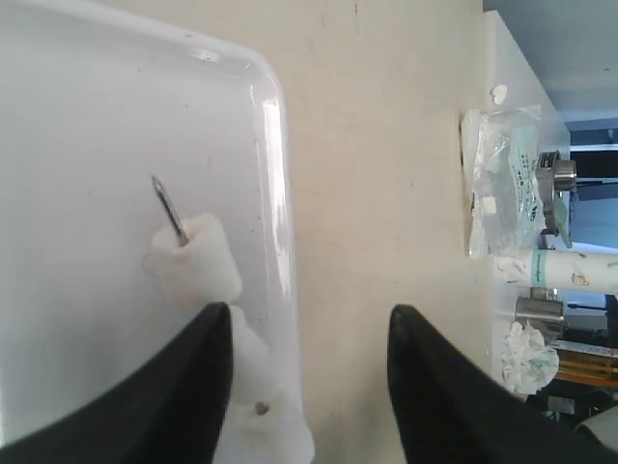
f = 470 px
Has the point at (x=168, y=138) got more than 0.36 m of space between it and the camera?
Options: No | Yes
Answer: No
Under 0.3 m from the camera, the point at (x=215, y=50)?
Options: No | Yes
Answer: Yes
Can you tell how far the point at (x=349, y=241) is from the camera?
Options: 0.36 m | 0.22 m
Answer: 0.36 m
Depth reading at the point at (x=329, y=211)?
Options: 0.23 m | 0.16 m | 0.34 m
Answer: 0.34 m
Is the point at (x=15, y=103) less than 0.089 m from the camera?
Options: Yes | No
Answer: No
Let me know the depth of the point at (x=379, y=197).
Options: 2.10 m | 0.71 m | 1.22 m | 0.41 m
Answer: 0.41 m
Taking depth into account, what's the distance between the point at (x=215, y=50) and the point at (x=174, y=88)?
Options: 0.02 m | 0.03 m | 0.01 m | 0.05 m
Answer: 0.03 m
